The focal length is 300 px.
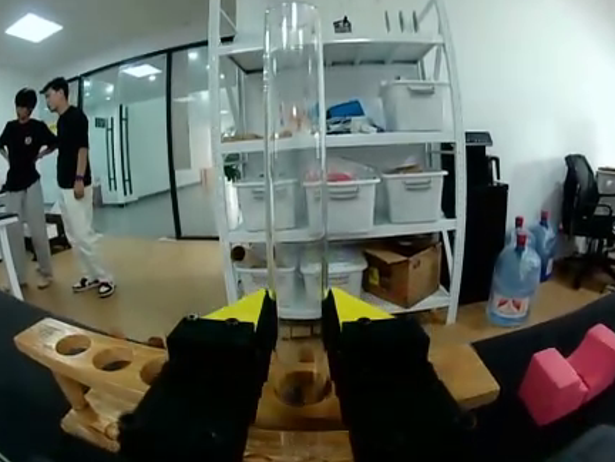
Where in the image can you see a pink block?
(568,378)

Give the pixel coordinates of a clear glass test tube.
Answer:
(295, 136)

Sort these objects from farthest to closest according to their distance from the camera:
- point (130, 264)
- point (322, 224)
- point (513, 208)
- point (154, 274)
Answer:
point (130, 264)
point (154, 274)
point (513, 208)
point (322, 224)

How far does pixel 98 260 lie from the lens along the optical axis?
1.947 metres

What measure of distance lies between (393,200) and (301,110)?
1.263m

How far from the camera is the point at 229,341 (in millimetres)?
73

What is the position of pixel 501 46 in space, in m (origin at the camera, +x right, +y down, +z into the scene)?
(1.323, -1.168, 1.413)

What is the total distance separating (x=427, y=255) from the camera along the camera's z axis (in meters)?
1.388

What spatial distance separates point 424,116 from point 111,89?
4.018m

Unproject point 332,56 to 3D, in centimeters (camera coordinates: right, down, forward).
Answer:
(13.6, -92.9, 141.5)

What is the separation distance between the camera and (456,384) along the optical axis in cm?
9.5

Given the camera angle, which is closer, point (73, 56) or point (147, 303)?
point (147, 303)

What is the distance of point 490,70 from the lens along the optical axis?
1.482 meters

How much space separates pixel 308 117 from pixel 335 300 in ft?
0.200

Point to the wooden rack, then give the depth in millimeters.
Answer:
(86, 364), 104 millimeters

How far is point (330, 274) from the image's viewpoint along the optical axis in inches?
54.76

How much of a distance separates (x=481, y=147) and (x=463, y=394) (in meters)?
1.847

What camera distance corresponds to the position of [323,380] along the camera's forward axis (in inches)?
3.90

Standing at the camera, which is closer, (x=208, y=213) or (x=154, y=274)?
(x=154, y=274)

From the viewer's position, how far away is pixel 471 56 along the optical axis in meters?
1.476
